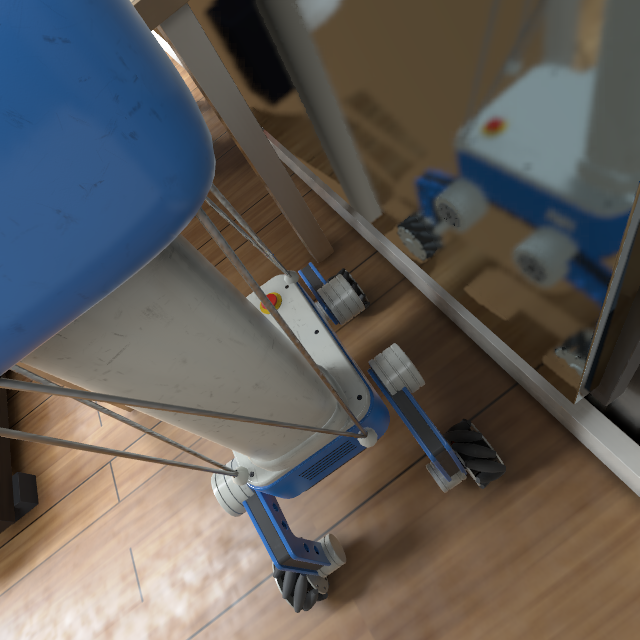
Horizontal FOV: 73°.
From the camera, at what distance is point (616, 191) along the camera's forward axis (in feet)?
0.941

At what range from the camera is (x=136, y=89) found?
19.7cm

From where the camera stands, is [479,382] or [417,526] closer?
[417,526]

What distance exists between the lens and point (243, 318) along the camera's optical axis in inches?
16.64

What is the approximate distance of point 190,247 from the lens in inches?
15.11

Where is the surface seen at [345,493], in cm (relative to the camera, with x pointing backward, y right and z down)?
(-93.4, 5.6, 37.8)

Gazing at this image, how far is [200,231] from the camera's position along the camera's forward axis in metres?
1.580

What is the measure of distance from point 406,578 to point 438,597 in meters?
0.063

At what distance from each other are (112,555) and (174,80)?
1.206 metres

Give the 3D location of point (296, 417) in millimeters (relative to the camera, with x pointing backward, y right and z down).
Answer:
(-565, -31, 128)

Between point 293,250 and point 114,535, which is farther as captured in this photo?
point 293,250

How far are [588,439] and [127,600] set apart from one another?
1.063 meters

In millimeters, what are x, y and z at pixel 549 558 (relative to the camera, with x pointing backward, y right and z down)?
(-748, 400, 416)

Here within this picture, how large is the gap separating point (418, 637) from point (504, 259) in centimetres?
69.3

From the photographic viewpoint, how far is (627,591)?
69.1 centimetres

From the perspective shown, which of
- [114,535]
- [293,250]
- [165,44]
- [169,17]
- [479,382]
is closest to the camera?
[169,17]

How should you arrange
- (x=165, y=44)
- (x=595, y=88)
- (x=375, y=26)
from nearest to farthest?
(x=595, y=88) < (x=375, y=26) < (x=165, y=44)

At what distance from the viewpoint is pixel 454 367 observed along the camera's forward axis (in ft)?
3.193

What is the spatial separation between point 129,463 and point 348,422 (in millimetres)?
836

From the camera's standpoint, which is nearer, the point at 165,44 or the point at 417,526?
the point at 417,526

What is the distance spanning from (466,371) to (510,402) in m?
0.111

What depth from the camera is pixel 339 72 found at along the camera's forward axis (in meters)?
0.540

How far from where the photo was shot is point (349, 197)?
0.940 metres
